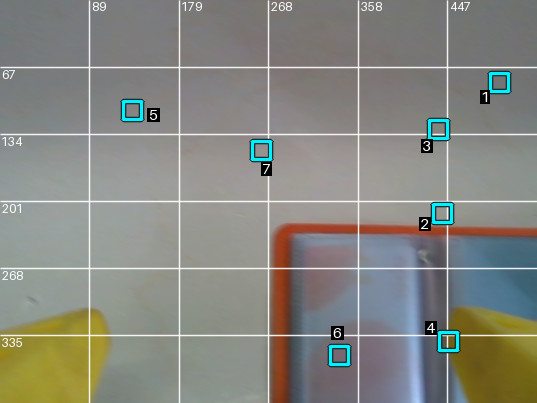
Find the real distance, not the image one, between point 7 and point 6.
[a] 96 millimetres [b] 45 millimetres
[a] 96 millimetres
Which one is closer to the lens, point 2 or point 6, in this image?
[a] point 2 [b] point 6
[b] point 6
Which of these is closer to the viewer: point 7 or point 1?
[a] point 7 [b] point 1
[a] point 7
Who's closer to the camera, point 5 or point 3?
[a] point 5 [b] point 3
[a] point 5
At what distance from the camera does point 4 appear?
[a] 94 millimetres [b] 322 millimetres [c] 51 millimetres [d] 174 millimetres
[a] 94 millimetres
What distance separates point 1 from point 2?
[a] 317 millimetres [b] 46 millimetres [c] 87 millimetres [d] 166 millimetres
[c] 87 millimetres
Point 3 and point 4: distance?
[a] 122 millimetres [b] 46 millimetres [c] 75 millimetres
[a] 122 millimetres
